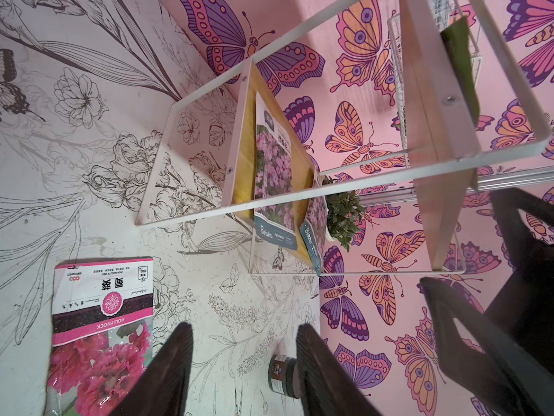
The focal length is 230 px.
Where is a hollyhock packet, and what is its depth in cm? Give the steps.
Location: (102, 293)
Edges: (53, 335), (149, 338)
Span in pixels = √((149 - 53)² + (338 - 335)²) = 96 px
Actual span ≈ 10.6 cm
Distance from the camera = focal length × actual span / span in pixels = 230 × 10.6 / 96 = 25.4 cm
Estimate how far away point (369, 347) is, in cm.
76.7
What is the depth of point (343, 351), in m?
0.80
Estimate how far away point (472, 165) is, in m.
0.13
